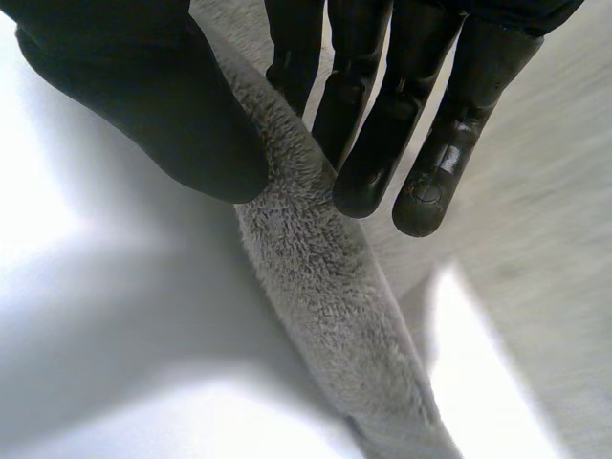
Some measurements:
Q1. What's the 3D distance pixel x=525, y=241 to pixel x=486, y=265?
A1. Looks like 7 centimeters.

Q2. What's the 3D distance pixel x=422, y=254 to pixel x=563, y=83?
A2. Looks like 32 centimeters.

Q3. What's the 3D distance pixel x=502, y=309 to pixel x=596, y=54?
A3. Looks like 38 centimeters.

